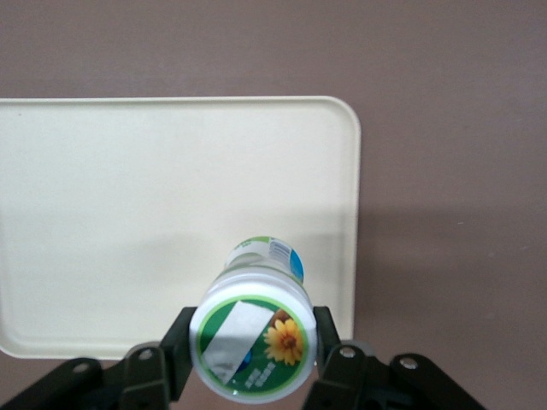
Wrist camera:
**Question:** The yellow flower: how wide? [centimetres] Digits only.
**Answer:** 1.4

